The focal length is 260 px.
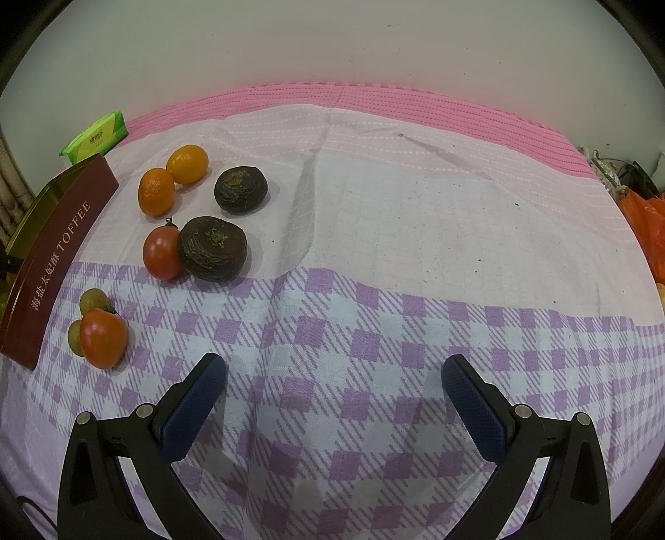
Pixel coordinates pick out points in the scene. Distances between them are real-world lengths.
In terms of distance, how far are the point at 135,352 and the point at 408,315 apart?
0.503ft

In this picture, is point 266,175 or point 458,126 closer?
point 266,175

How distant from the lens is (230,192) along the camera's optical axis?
150mm

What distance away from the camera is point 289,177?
184 millimetres

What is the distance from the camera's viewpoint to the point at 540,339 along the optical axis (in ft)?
0.376

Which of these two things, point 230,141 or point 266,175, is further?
point 230,141

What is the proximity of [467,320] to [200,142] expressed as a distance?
306mm

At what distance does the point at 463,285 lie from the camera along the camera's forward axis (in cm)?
13.4

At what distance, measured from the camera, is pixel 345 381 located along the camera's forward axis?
0.100m

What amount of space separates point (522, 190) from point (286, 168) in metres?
0.225

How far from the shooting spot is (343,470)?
0.084 m

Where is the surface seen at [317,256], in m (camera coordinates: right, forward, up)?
(-0.008, 0.126, 0.013)

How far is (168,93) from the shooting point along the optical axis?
0.327 m

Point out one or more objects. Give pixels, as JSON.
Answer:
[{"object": "orange plastic bag", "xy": [652, 224]}]

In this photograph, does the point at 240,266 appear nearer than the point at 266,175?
Yes

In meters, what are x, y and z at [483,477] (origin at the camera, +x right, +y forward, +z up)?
(0.071, 0.079, -0.093)

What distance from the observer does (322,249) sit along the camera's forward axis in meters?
0.129

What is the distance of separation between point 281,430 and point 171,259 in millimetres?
104
